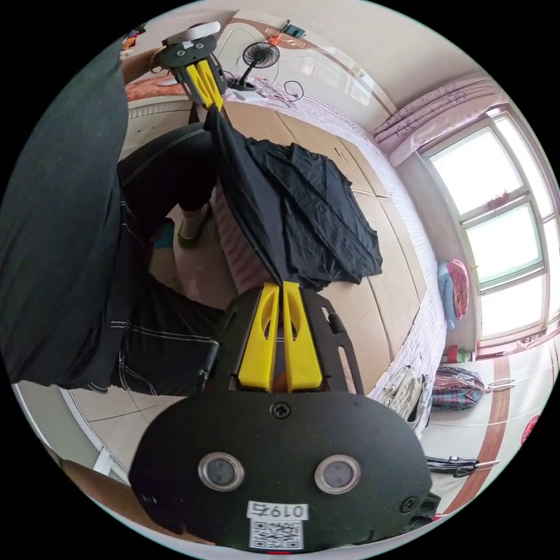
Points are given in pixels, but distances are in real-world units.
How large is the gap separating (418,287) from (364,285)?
0.81 meters

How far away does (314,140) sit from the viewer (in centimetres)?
73.7

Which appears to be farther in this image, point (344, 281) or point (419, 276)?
point (419, 276)

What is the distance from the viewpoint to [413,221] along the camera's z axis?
4.949ft

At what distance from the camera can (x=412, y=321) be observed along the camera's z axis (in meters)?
0.80

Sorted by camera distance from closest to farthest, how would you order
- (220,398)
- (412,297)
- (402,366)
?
(220,398)
(402,366)
(412,297)

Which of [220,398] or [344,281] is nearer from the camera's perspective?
[220,398]

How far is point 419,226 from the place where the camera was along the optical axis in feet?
5.58

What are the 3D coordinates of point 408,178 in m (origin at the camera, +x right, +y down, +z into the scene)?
(2.131, -1.763, 1.897)

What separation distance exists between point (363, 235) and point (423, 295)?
94.2cm

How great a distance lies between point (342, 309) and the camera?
501 mm

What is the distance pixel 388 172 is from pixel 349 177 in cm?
150.1

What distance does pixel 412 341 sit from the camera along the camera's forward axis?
0.75 m

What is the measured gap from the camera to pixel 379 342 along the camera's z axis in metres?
0.57

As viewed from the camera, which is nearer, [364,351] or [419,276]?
[364,351]

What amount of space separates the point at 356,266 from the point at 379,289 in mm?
216

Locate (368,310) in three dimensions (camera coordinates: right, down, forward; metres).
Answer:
(0.337, 0.100, 0.573)

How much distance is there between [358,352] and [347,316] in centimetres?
13.7

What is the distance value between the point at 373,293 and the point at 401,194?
6.347 feet

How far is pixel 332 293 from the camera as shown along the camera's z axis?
0.49 m

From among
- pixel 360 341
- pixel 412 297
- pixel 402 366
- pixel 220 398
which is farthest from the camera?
pixel 412 297

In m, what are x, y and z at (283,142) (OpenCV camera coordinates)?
(0.009, -0.630, 0.569)

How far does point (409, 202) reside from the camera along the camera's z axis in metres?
1.77
